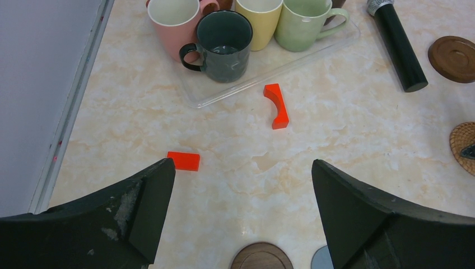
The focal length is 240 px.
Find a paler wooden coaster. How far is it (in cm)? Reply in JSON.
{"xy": [462, 134], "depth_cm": 42.1}
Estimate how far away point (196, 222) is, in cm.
35.6
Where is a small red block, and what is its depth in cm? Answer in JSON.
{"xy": [185, 159], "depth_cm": 37.9}
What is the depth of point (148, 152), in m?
0.394
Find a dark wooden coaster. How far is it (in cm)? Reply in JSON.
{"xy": [261, 256], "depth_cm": 33.7}
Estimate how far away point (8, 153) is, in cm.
36.2
